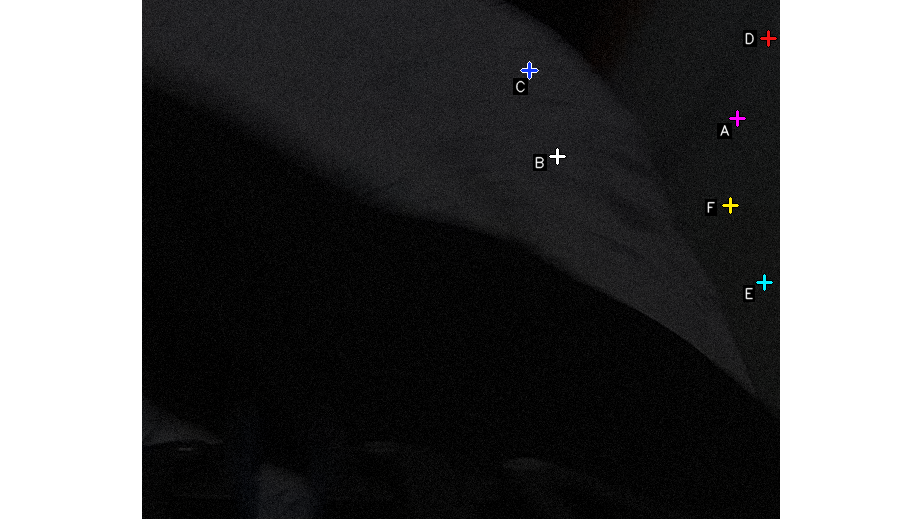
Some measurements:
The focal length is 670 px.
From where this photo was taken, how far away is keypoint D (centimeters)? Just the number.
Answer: 97.9
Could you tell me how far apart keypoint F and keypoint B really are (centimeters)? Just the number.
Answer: 58.4
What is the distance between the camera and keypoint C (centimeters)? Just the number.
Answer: 57.9
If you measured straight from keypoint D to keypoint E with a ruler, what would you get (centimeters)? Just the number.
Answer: 47.5
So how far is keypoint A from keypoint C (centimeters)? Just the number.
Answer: 56.1
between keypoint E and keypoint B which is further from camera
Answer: keypoint E
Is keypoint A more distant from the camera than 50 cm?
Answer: yes
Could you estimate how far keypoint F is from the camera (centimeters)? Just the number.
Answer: 89.4
